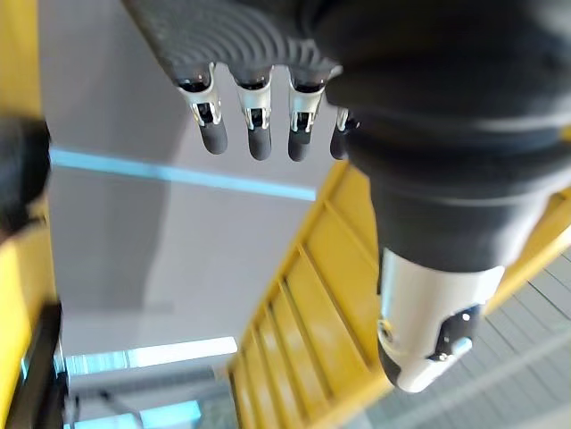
Q: between the spot at [460, 206] and the spot at [416, 340] which is further from camera
A: spot at [416, 340]
Q: between the spot at [411, 207] and the spot at [414, 351] which is further from camera
A: spot at [414, 351]
Q: Guess how far the spot at [275, 53] is from the lens. Report lengths in cm. Leave out the unit.
A: 7.1
Q: Please report the distance between the lens and the spot at [228, 24]. Report lengths in cm. Leave out the unit.
A: 6.4
Q: Any idea how far the spot at [460, 206] is from the spot at [275, 53]? Report lengths in cm. Leave out the unit.
A: 6.0
Q: How far is the spot at [433, 211] from me, looking through this camera? Report lengths in cm. Leave out the unit.
A: 6.7
